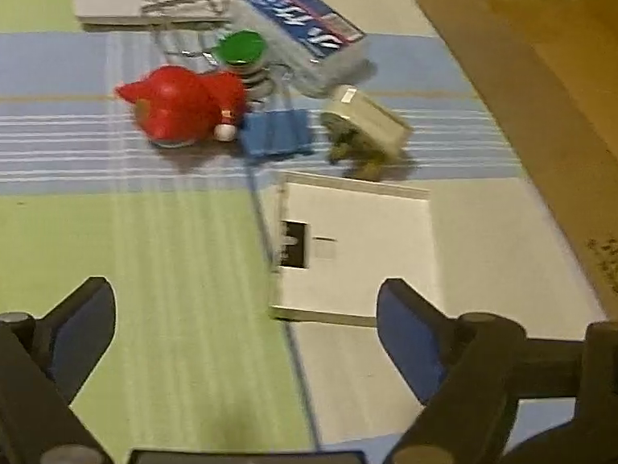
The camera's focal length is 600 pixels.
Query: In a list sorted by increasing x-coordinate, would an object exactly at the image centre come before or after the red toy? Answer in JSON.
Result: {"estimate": "after"}
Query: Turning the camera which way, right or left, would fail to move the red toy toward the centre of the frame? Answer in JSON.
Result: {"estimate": "right"}
